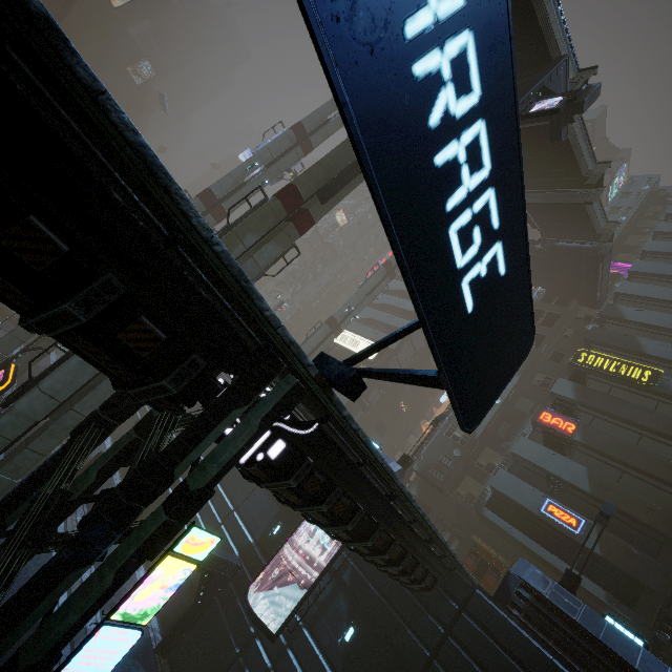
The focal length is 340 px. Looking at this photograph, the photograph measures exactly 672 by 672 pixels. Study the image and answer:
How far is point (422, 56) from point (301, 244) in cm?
7504

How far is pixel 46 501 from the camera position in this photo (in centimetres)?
559

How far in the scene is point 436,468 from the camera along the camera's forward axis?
27.3 metres

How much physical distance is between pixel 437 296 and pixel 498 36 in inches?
87.7

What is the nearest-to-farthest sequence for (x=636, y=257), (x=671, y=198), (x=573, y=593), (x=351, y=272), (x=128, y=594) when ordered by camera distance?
1. (x=128, y=594)
2. (x=573, y=593)
3. (x=636, y=257)
4. (x=671, y=198)
5. (x=351, y=272)

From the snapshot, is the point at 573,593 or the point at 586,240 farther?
the point at 586,240

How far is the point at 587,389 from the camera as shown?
998 inches

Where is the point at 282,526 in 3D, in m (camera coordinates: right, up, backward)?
(-2.87, -10.31, -18.17)

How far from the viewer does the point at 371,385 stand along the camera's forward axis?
38812mm

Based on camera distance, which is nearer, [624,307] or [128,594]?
[128,594]

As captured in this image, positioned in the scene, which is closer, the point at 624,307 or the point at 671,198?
the point at 624,307

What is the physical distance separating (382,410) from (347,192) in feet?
98.7

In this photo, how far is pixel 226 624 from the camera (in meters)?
15.9

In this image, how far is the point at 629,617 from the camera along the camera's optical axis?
17078 millimetres

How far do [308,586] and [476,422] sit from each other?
15.3m

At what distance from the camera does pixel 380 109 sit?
2.31 metres

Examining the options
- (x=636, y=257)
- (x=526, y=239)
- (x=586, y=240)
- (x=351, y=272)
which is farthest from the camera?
(x=351, y=272)

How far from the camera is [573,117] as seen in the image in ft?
55.4

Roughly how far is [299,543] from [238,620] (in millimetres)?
4089

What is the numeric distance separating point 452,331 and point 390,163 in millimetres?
1973

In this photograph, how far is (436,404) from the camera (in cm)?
4994

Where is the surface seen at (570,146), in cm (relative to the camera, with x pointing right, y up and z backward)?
(1369, 1105, -1959)

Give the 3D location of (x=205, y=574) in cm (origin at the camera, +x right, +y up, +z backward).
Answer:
(-631, -1153, -1622)
